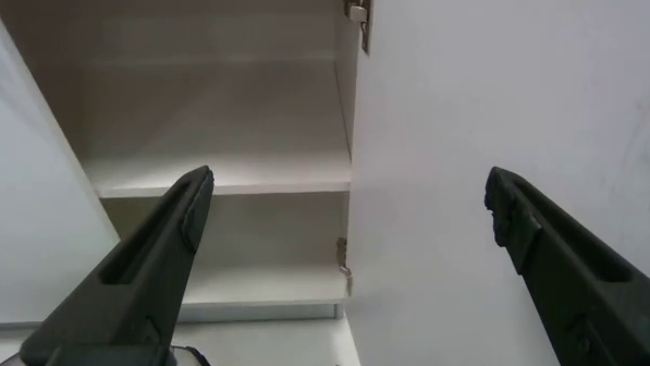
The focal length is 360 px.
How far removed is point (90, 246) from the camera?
21.97 inches

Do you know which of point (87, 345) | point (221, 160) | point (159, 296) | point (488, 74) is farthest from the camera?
point (221, 160)

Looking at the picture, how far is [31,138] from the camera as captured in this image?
1.405 feet

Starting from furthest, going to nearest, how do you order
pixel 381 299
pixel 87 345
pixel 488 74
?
1. pixel 381 299
2. pixel 488 74
3. pixel 87 345

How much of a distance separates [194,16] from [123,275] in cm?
82.6

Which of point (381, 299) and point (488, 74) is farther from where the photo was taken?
point (381, 299)

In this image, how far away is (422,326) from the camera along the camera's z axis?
307mm

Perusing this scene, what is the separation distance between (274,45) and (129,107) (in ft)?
1.128

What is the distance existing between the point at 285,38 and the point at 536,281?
2.690 feet

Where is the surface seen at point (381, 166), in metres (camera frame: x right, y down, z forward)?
(0.058, -0.017, 0.369)

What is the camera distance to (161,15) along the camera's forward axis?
0.769 meters

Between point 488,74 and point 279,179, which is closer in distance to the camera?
point 488,74

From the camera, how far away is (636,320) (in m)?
0.063

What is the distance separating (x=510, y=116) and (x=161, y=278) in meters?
0.159

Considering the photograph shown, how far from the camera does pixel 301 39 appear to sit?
0.819 m

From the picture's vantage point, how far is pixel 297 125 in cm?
61.7

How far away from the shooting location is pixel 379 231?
404 millimetres

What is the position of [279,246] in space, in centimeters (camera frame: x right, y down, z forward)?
(-9.7, 13.5, 74.6)

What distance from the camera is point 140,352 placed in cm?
6.0

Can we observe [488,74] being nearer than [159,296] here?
No

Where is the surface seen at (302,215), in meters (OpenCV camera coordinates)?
(-0.052, 0.074, 0.800)

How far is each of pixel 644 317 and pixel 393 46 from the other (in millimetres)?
266
